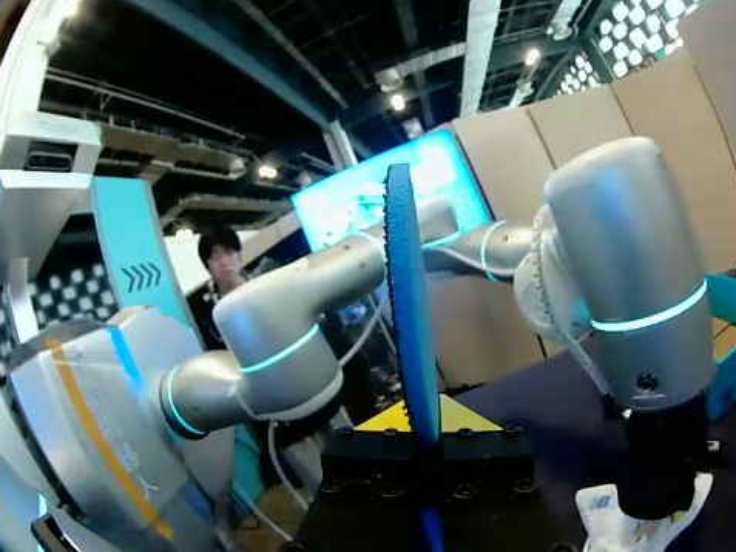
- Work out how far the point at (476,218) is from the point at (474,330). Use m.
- About 0.74 m
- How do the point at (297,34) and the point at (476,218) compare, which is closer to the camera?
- The point at (476,218)
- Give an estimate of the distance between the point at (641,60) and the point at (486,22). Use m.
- About 2.40 m
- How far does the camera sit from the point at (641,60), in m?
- About 2.63 m
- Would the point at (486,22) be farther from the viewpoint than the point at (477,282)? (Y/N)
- Y
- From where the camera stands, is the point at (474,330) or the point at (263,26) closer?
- The point at (474,330)
